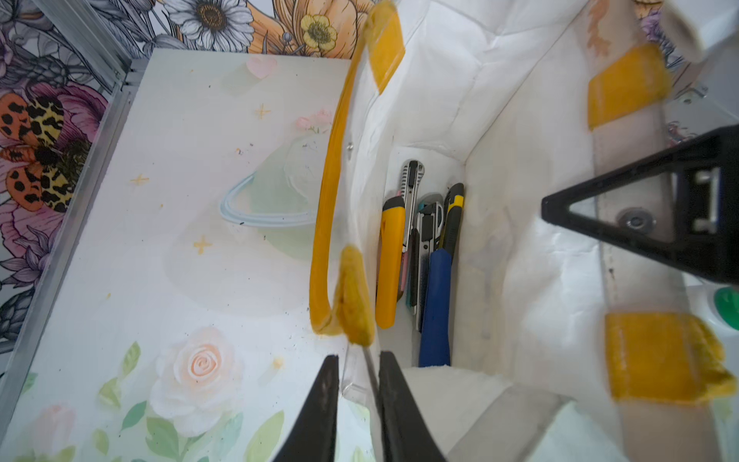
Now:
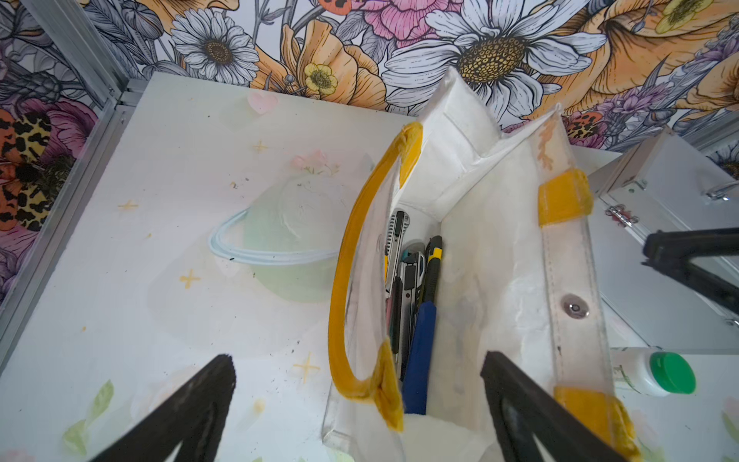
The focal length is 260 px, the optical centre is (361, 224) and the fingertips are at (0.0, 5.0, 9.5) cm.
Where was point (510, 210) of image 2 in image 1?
[550, 120]
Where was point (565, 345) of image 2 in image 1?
[620, 267]
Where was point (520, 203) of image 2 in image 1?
[563, 109]
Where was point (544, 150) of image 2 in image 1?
[596, 32]
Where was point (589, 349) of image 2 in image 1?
[653, 267]
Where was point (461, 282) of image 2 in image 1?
[490, 222]
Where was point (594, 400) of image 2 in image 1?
[662, 322]
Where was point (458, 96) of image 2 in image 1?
out of view
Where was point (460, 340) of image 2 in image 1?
[489, 283]
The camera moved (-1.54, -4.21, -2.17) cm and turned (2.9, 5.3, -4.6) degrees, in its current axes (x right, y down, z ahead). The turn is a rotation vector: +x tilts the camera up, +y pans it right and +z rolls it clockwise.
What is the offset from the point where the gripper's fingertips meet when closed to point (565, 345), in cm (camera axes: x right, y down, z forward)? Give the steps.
Match in image 1: (620, 267)
Lens distortion: small, but non-square pixels can throw off triangulation
Estimated depth ≈ 18.8 cm
Right of the camera ≈ 14.8 cm
Down from the camera ≈ 8.3 cm
From the fingertips = (right, down, depth) - fingertips = (14.8, 8.3, 18.8) - (0.0, 5.0, 9.5) = (14.8, 3.3, 9.3) cm
If I closed now, would that point be between the fingertips? no
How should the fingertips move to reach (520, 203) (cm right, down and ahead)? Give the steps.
Match in image 1: (563, 109)
Lens distortion: small, but non-square pixels can throw off triangulation
Estimated depth ≈ 26.3 cm
Right of the camera ≈ 16.1 cm
Down from the camera ≈ -1.9 cm
From the fingertips = (right, down, depth) - fingertips = (16.1, -1.9, 26.3) - (0.0, 5.0, 9.5) = (16.1, -6.9, 16.8) cm
If I closed now, would that point be between the fingertips? no
